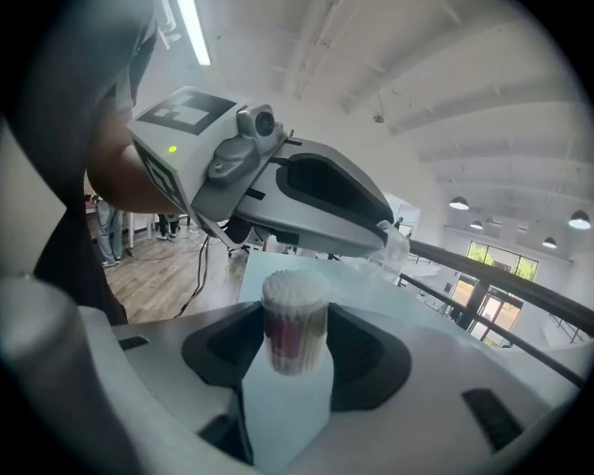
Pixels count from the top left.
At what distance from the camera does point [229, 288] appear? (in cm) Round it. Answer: Approximately 172 centimeters.
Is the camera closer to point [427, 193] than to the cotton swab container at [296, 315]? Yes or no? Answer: No.
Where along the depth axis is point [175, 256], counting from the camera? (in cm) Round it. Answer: Approximately 205 centimeters.
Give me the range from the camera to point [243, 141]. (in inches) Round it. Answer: Approximately 4 inches.
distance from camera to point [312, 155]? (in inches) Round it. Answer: Approximately 5 inches.
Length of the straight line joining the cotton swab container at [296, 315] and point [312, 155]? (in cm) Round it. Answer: Approximately 13 centimeters.
